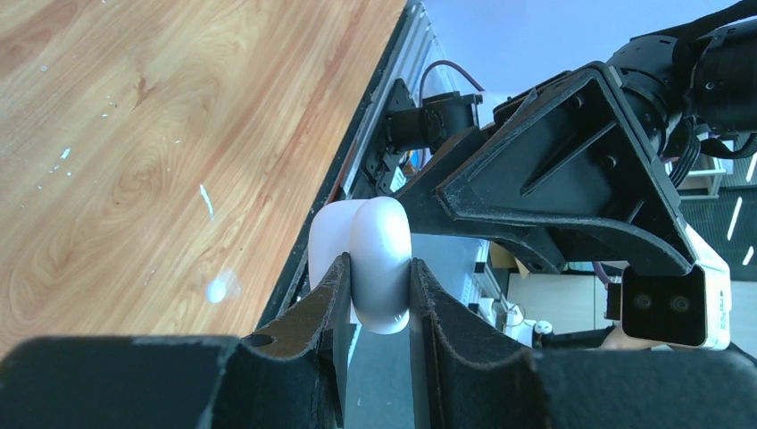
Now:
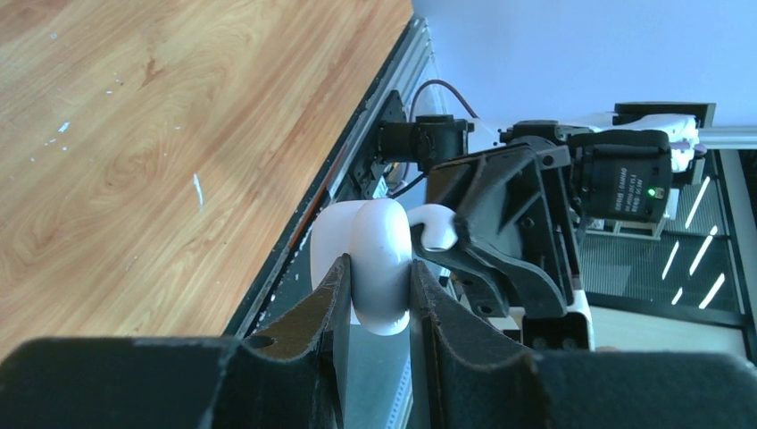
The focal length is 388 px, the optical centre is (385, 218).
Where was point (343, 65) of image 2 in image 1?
[340, 60]
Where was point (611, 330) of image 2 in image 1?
hidden
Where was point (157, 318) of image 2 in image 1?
[182, 328]
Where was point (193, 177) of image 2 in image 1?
[199, 188]
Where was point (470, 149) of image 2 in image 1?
[480, 121]
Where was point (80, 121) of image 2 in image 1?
[80, 145]
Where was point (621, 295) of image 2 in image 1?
hidden
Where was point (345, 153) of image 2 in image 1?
[355, 148]
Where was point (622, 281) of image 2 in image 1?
hidden
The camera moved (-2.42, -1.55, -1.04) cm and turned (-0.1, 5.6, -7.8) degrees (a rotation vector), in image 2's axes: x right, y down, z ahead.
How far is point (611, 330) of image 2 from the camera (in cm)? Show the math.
Match in image 1: hidden, so can't triangulate
Depth ~ 372.7 cm
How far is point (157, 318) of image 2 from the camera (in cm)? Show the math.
Match in image 1: (182, 328)
Lens distortion: small
Without the rotation = (182, 328) rotated by (0.1, -5.6, 7.8) degrees = (117, 301)
Disparity in x = 117 - 157 = -40 px
Pixels from centre = 117 - 385 = -268 px
Depth = (focal length * move right - pixels from centre * move ahead) / disparity = (388 * (-2.42) - (-268) * (-1.04)) / (-40) = (-938.96 - 278.72) / (-40) = -1217.68 / (-40) = 30.4 cm
